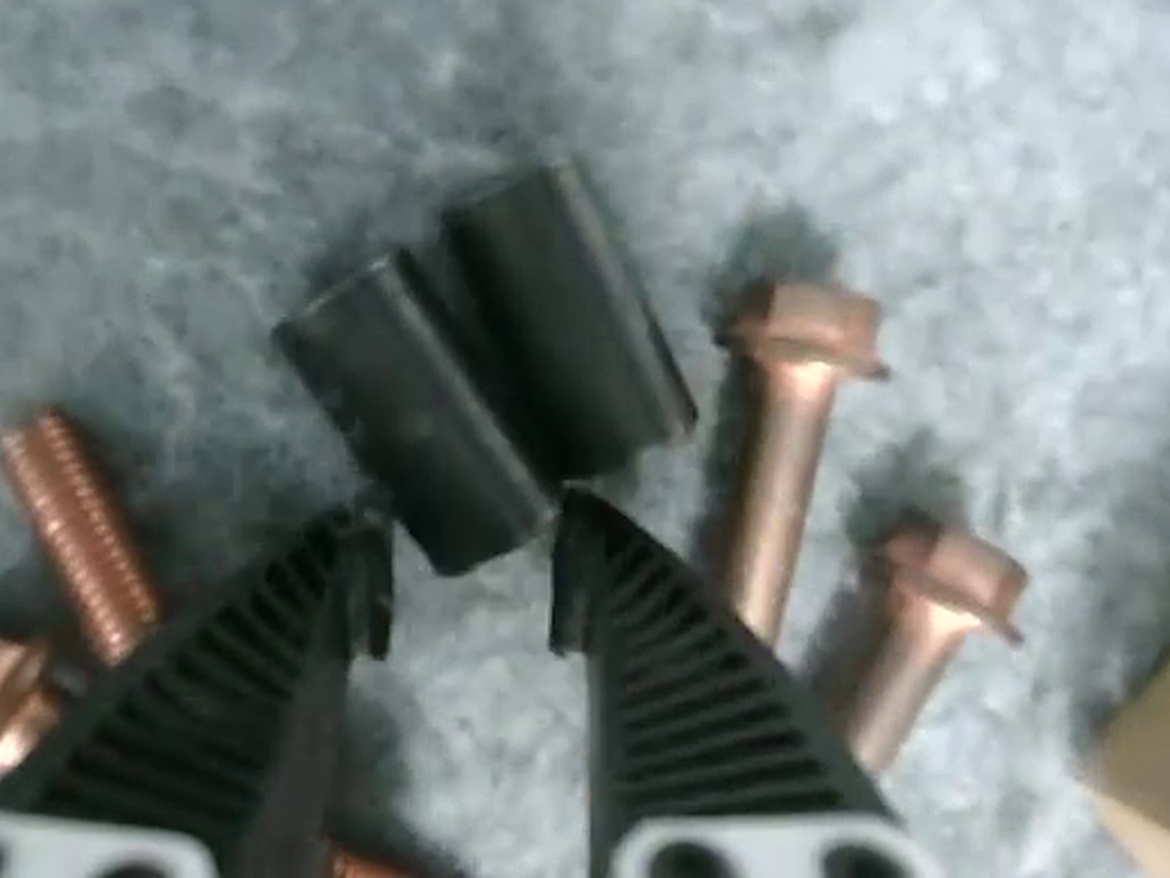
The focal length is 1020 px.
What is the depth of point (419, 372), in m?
0.103
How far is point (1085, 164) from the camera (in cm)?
13.5
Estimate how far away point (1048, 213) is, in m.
0.134
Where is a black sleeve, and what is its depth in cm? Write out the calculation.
Position in the image: (403, 410)
Opposite edges: (337, 286), (510, 551)
Apparent span = √((510 − 337)² + (551 − 286)²) = 316 px
True span ≈ 3.3 cm
Distance = focal length × true span ÷ apparent span = 1020 × 3.3 ÷ 316 = 10.7 cm
